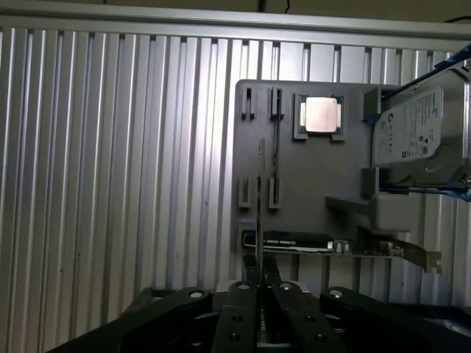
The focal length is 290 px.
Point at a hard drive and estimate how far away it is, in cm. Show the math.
Position in the image: (421, 135)
Edges: (421, 82), (421, 187)
Size in pixels = 187 − 82 = 105 px
True size ≈ 9.8 cm
Depth = focal length × true size ÷ size in pixels = 290 × 9.8 ÷ 105 = 27.1 cm
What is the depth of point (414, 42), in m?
0.370
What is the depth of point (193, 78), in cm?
37.1
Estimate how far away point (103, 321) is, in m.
0.364
